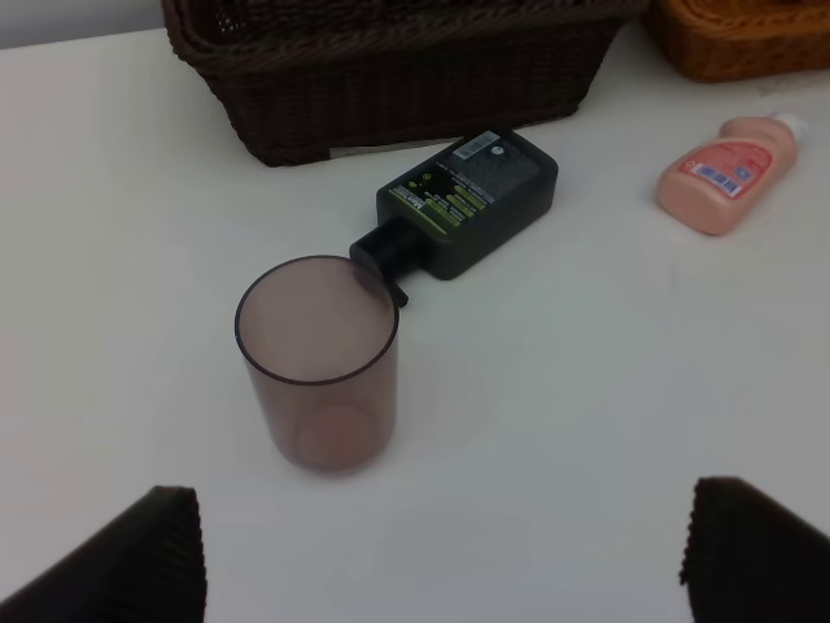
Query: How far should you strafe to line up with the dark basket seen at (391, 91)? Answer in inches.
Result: Something like 0.8 inches to the left.
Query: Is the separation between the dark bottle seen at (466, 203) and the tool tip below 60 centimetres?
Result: yes
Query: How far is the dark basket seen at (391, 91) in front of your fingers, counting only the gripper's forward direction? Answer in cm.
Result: Approx. 41.0 centimetres.
